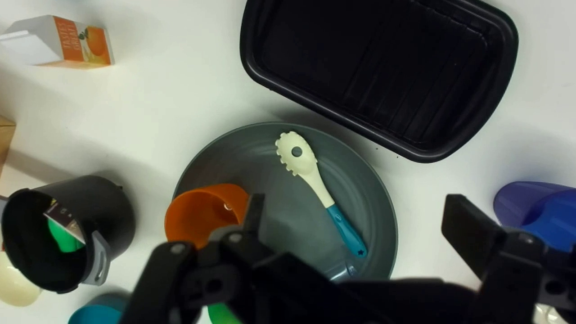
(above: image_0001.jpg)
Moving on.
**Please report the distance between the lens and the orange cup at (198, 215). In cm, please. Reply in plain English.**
The orange cup at (198, 215) has a depth from the camera of 36.2 cm.

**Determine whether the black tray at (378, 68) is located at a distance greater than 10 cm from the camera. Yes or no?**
yes

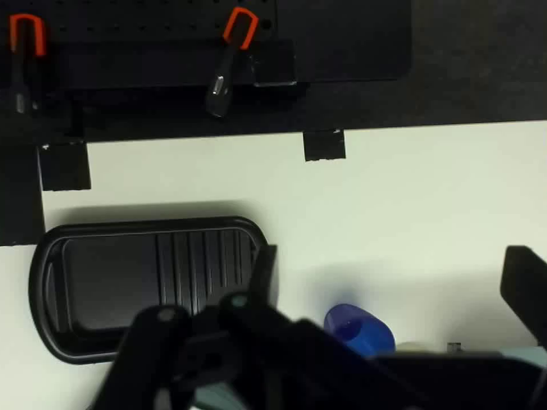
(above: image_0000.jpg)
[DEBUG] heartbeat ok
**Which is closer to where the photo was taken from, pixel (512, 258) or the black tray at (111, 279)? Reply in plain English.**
Of pixel (512, 258) and the black tray at (111, 279), the camera is closer to pixel (512, 258).

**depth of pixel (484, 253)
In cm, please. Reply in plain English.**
Pixel (484, 253) sits 52.6 cm from the camera.

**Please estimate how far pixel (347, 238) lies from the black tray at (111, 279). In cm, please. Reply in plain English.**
Pixel (347, 238) and the black tray at (111, 279) are 27.8 cm apart.

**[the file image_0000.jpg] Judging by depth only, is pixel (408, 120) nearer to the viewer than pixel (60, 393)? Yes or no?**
no

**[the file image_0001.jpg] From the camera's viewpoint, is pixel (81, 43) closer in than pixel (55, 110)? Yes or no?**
yes

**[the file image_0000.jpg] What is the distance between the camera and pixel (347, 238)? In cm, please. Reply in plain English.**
Along the camera's viewing axis, pixel (347, 238) is 50.9 cm out.

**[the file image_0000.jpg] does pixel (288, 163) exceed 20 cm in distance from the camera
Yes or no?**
yes

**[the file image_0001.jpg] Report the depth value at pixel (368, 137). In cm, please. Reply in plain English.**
Pixel (368, 137) is at a depth of 33.3 cm.

